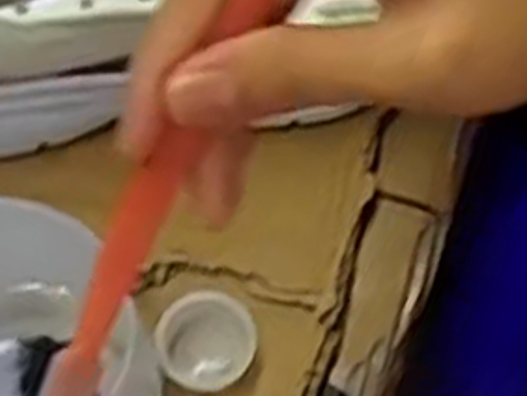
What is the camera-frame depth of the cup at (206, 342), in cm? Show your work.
Edge pixels: (204, 289), (204, 395)
Real span across the line of sight ≈ 3.9 cm
Span in the image = 395 − 289 = 106 px
Focal length ≈ 1240 px
Distance from the camera = focal length × real span / span in the image = 1240 × 3.9 / 106 = 45.6 cm
